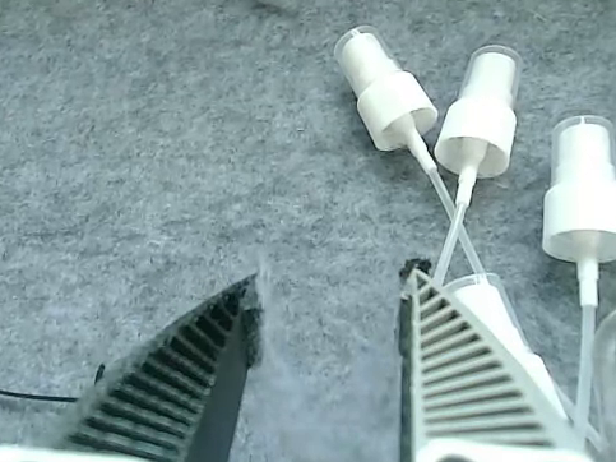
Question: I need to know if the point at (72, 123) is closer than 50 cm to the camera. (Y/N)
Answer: Y

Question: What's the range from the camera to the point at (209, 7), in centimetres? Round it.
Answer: 25 cm

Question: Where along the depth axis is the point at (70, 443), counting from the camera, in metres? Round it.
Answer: 0.08 m

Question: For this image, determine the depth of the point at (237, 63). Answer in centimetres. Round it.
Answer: 23 cm

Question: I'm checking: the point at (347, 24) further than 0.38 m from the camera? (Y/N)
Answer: N

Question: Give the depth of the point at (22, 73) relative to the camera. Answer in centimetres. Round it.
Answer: 25 cm

